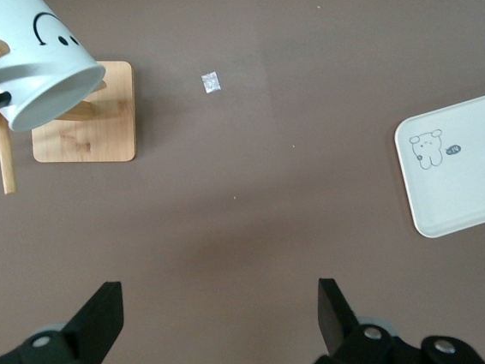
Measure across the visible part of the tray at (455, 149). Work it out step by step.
Actual span ≈ 22.0 cm
Edge pixels: (449, 106), (484, 221)
Span in pixels = √((484 - 449)² + (221 - 106)²) = 120 px
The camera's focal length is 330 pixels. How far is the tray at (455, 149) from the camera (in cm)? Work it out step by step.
Depth = focal length · actual span / span in pixels = 330 · 22.0 / 120 = 60.5 cm
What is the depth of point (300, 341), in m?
0.60
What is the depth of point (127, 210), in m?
0.55
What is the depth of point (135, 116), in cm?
53.7
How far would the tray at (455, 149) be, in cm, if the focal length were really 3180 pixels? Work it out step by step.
Depth = focal length · actual span / span in pixels = 3180 · 22.0 / 120 = 583.0 cm
